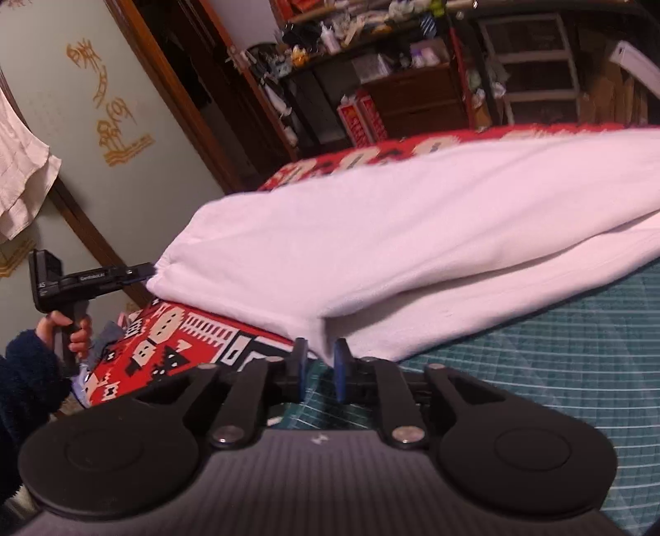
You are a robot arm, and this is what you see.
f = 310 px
quick check: the blanket at (173, 342) or the green cutting mat at (557, 351) closer to cam?
green cutting mat
Say the depth of point (230, 105). [m]
2.283
Find the depth of point (119, 278). [m]
0.339
Point (154, 240) or point (235, 518), which one's closer?
point (235, 518)
